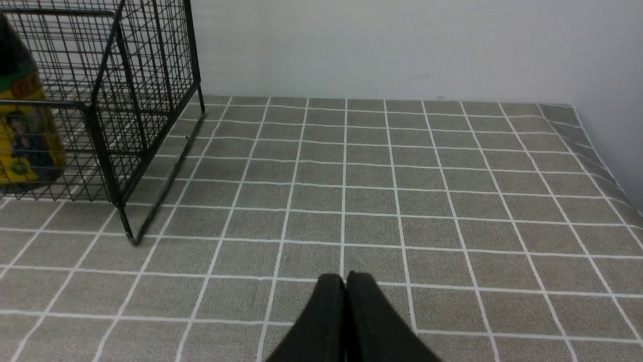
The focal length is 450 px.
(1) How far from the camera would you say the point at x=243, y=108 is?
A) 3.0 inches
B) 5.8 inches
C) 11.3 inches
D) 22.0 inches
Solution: D)
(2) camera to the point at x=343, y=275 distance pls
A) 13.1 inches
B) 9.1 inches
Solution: A)
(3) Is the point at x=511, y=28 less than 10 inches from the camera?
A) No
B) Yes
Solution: A)
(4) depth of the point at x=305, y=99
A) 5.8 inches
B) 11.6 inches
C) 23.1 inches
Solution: C)
